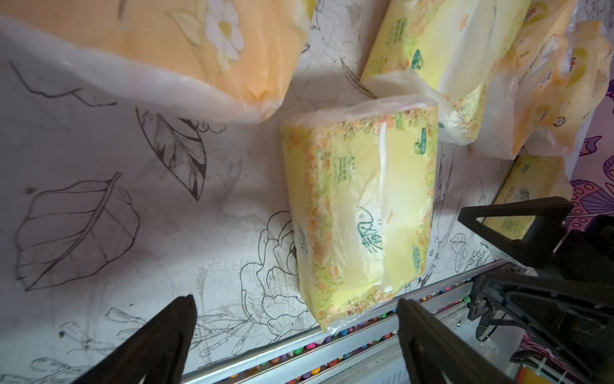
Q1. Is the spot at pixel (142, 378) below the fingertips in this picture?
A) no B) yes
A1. B

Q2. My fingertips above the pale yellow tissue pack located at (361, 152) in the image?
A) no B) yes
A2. A

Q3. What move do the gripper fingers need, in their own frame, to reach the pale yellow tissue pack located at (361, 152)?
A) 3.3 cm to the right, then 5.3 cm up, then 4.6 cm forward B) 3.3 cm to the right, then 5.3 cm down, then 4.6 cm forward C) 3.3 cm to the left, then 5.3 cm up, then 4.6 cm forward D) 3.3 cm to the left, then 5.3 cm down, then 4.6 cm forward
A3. A

